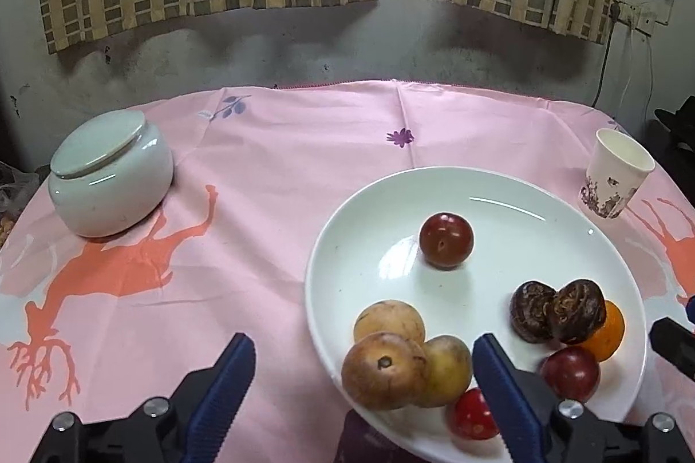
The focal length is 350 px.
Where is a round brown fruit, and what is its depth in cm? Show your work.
Location: (383, 372)
Edge pixels: (341, 371), (427, 371)
Apparent size = 427 - 341 = 86 px
Real size: about 4.1 cm
Distance = focal length * real size / apparent size = 350 * 4.1 / 86 = 16.7 cm
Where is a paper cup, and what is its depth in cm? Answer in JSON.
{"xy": [621, 163], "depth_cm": 25.7}
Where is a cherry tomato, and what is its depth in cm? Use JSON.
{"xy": [475, 422], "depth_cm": 16.0}
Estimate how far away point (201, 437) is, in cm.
6.8
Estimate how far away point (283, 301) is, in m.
0.24
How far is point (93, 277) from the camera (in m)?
0.24
